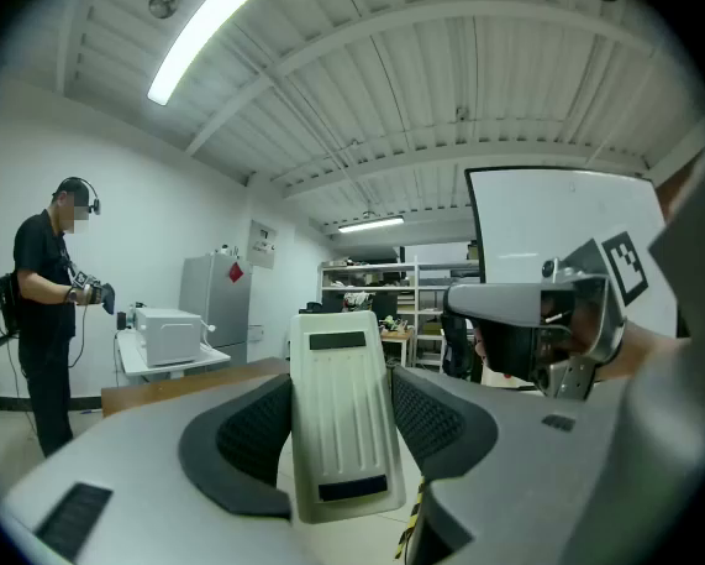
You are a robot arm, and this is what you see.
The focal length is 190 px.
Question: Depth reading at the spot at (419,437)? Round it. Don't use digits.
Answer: Six centimetres

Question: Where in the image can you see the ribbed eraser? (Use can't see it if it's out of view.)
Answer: (338,414)

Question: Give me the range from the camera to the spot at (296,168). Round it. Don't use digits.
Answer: Two hundred nine centimetres

